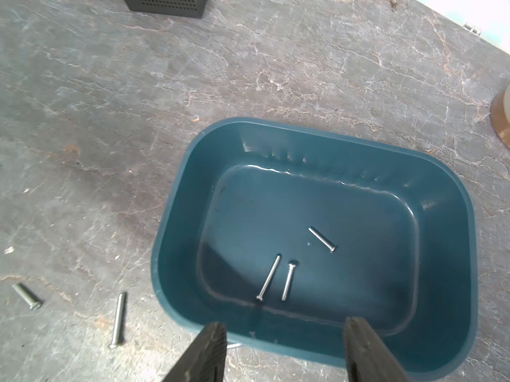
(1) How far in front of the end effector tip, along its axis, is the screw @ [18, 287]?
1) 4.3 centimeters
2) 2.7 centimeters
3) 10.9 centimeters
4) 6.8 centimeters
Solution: 3)
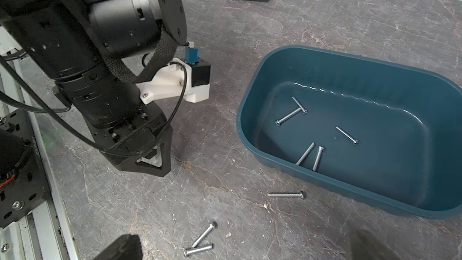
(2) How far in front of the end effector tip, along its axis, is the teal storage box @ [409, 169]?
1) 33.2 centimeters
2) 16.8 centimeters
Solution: 2)
